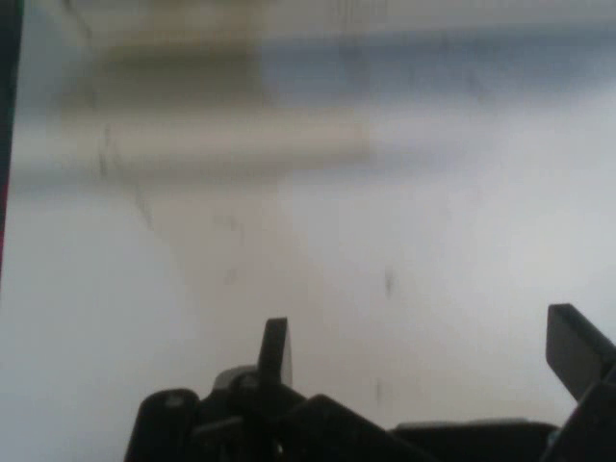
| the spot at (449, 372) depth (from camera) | 16 inches |
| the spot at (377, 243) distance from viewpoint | 17 inches |
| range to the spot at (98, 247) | 17 inches |
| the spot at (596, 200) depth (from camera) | 17 inches |
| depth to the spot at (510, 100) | 18 inches |
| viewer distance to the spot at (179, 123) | 17 inches |
